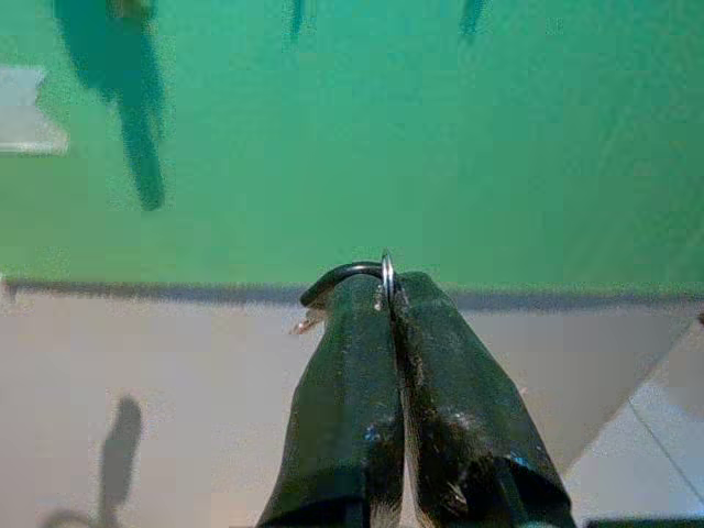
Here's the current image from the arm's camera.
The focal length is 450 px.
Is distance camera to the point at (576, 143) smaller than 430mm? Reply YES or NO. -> YES
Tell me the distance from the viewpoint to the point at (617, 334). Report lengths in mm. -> Around 382mm
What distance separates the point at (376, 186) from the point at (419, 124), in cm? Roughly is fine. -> Around 4cm
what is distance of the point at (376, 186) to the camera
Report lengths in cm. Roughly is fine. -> Around 27cm
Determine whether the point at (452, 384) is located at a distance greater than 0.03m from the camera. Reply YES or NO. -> YES
